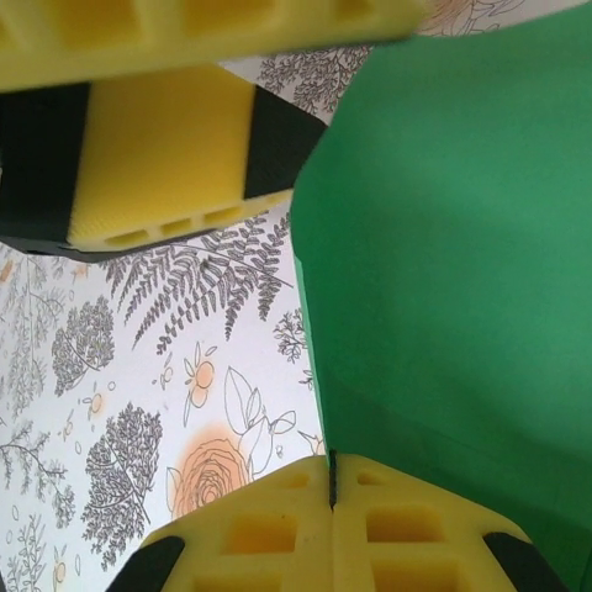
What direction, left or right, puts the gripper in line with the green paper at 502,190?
right
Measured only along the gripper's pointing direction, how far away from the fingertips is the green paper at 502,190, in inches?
1.7
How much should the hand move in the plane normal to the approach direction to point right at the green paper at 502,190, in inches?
right: 1.6 / up: 1.8
